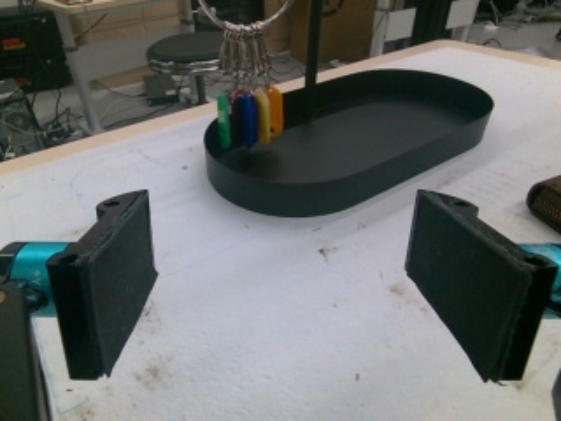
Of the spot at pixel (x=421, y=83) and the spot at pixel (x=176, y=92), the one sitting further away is the spot at pixel (x=176, y=92).
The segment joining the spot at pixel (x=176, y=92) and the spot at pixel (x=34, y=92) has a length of 963 mm.
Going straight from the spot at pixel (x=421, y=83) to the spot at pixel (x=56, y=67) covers 2458 mm.
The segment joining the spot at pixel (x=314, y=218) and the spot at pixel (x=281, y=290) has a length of 73 mm.
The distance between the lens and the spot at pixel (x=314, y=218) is 282 mm.
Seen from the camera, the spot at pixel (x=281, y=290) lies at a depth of 228 mm.
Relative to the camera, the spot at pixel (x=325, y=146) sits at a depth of 366 mm.
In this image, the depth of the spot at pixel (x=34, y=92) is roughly 2240 mm.
